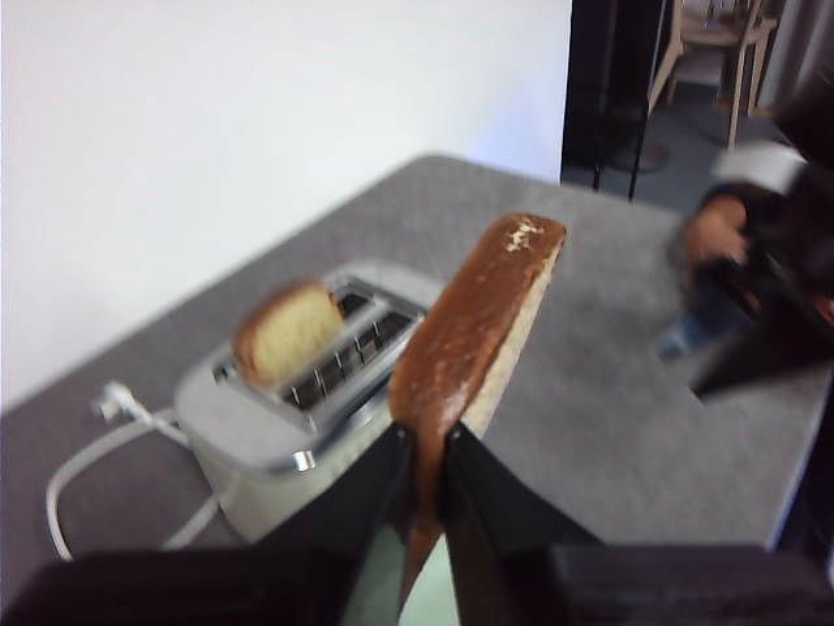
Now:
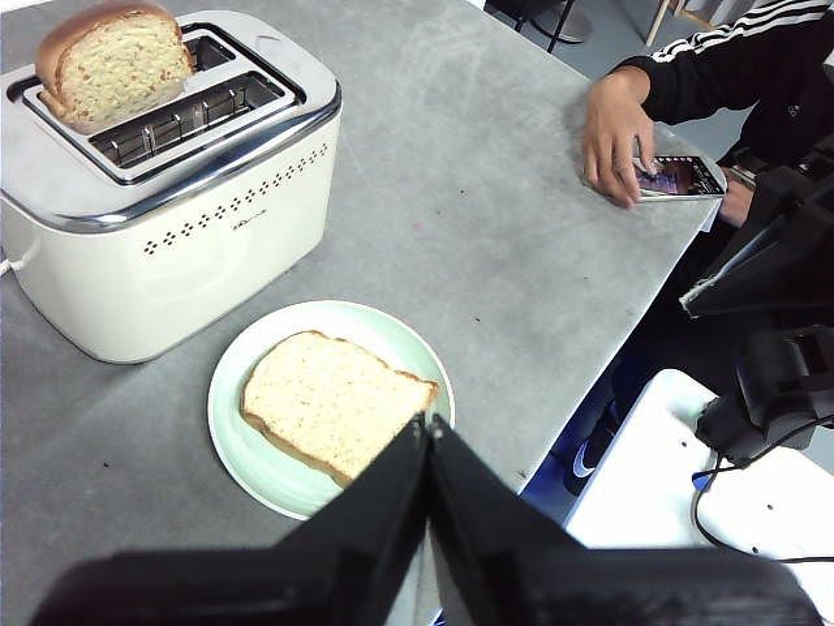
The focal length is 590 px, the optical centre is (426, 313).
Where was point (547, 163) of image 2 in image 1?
[663, 300]
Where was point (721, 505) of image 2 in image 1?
out of view
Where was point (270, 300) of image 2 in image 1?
hidden
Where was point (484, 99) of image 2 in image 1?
[584, 260]
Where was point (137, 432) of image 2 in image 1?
out of view
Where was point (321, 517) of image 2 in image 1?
on the gripper
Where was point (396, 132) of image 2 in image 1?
hidden
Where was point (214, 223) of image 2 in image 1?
hidden
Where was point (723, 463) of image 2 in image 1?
out of view
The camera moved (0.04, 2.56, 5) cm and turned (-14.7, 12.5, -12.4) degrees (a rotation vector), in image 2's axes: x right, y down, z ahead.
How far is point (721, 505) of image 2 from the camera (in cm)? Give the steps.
Match in image 1: out of view, so can't triangulate
Estimated depth ≈ 53.3 cm
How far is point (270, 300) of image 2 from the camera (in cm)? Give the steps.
Match in image 1: hidden, so can't triangulate
Estimated depth ≈ 55.6 cm
